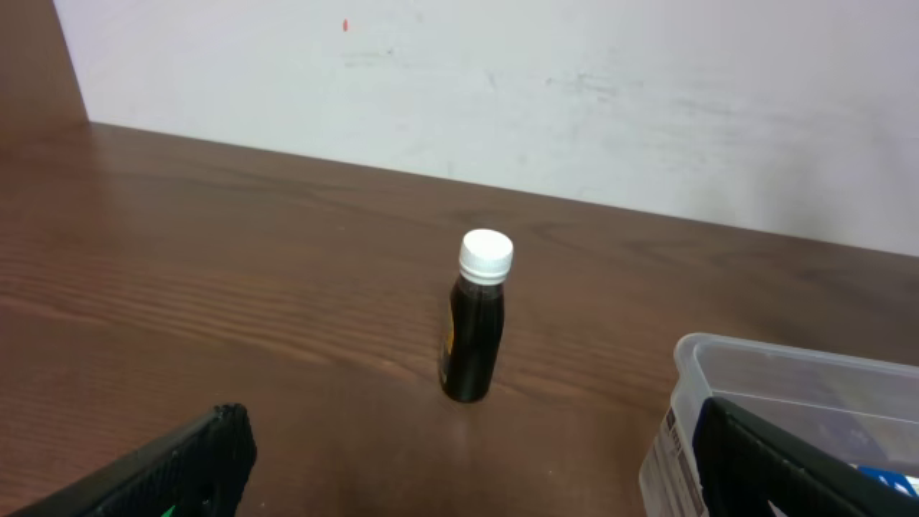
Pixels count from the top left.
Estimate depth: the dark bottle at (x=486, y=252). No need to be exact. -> about 10 inches
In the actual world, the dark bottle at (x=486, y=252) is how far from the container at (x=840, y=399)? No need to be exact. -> about 8 inches
